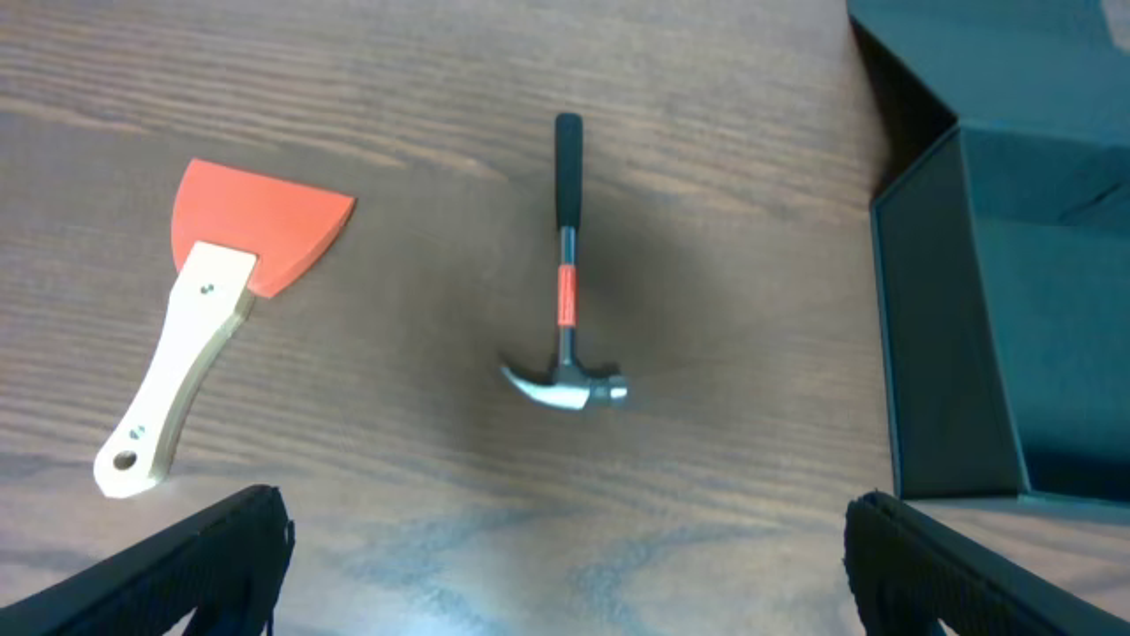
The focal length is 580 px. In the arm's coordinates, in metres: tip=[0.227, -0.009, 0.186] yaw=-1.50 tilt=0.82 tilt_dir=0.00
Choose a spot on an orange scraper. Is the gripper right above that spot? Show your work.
Orange scraper: pixel (256, 223)
Going straight down, the gripper lands at: (535, 530)
Error right in the image ≈ -0.158 m
Error up in the image ≈ 0.157 m
Image right, in the arm's axes = (cos(yaw), sin(yaw)) = (cos(-1.50), sin(-1.50)) = (0.071, -0.997)
Image up, in the arm's axes = (-sin(yaw), cos(yaw)) = (0.997, 0.071)
Move = error right × image right + error up × image up = -0.158 × (0.071, -0.997) + 0.157 × (0.997, 0.071) = (0.145, 0.169) m
Target = tip + move = (0.227, -0.009) + (0.145, 0.169) = (0.372, 0.160) m
Distance to move = √(0.145² + 0.169²) = 0.223 m
Lined up (within 0.02 m)? 0.223 ≥ 0.02, so no
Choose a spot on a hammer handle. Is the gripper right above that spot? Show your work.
Hammer handle: pixel (567, 126)
Going straight down, the gripper lands at: (535, 530)
Error right in the image ≈ 0.013 m
Error up in the image ≈ 0.236 m
Image right, in the arm's axes = (cos(yaw), sin(yaw)) = (cos(-1.50), sin(-1.50)) = (0.071, -0.997)
Image up, in the arm's axes = (-sin(yaw), cos(yaw)) = (0.997, 0.071)
Move = error right × image right + error up × image up = 0.013 × (0.071, -0.997) + 0.236 × (0.997, 0.071) = (0.236, 0.004) m
Target = tip + move = (0.227, -0.009) + (0.236, 0.004) = (0.463, -0.005) m
Distance to move = √(0.236² + 0.004²) = 0.236 m
Lined up (within 0.02 m)? 0.236 ≥ 0.02, so no
